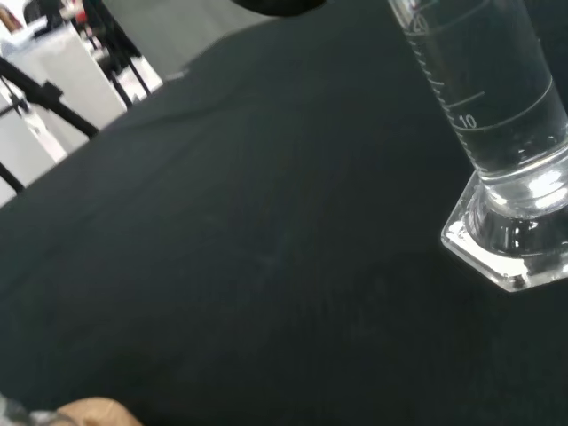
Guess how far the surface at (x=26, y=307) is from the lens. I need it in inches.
16.5 inches.
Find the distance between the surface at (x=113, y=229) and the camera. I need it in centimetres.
47.1 centimetres.
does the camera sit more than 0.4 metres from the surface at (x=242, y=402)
No.
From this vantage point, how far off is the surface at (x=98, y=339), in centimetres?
34.0 centimetres.
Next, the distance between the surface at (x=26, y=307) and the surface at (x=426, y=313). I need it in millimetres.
317 millimetres.
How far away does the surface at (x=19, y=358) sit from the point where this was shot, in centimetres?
36.3 centimetres.
